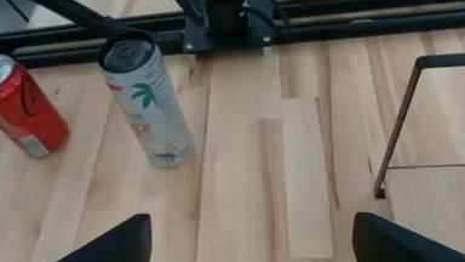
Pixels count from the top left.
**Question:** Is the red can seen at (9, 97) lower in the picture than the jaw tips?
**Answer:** No.

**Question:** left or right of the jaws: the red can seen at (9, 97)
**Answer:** Left.

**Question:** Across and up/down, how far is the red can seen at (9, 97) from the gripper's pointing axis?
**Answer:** Left by 24.5 cm, then down by 3.0 cm.

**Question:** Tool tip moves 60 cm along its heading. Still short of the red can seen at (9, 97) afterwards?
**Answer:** No.

